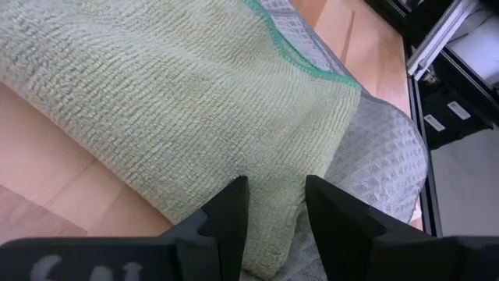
Given the gripper's current pointing direction, how far ahead of the fingertips is the grey cloth at pixel 378,168? Answer in inches. Just the number.
=> 1.0
Compute the distance along the gripper's forward axis from the finger tips to the towel at pixel 172,81. Answer in inches. Just the number.
=> 0.5
Find the gripper displacement, left-right and up-down in the camera view, that aligns it with the towel at pixel 172,81. Answer in inches. Just the number. Use signs: + is right and up.
=> (-1.7, +1.7)
So is the grey cloth at pixel 378,168 left of the fingers, or right of them?
=> right
